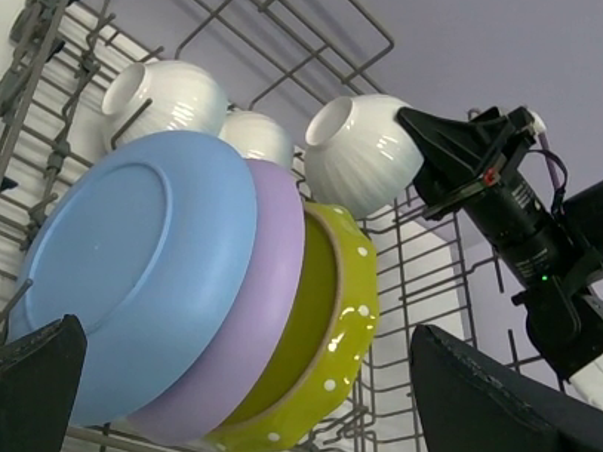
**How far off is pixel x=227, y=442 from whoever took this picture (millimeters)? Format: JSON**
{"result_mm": 360}

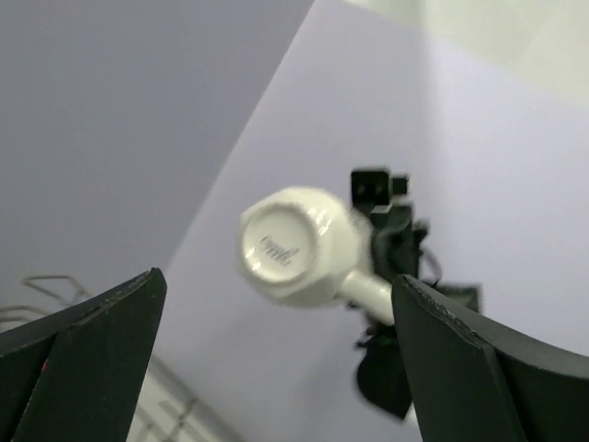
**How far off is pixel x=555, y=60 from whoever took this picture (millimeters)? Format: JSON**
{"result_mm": 755}

